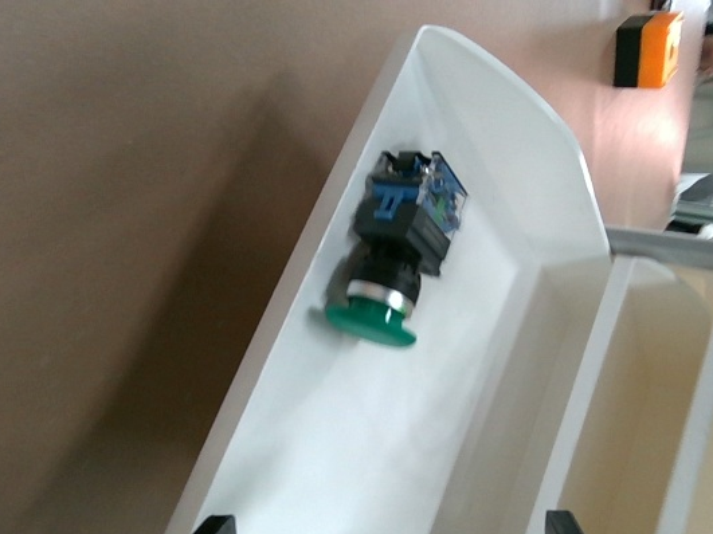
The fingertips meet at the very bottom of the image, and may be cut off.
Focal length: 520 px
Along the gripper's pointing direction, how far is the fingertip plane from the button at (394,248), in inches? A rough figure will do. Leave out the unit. 2
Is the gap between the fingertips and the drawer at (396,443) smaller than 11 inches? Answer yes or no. yes
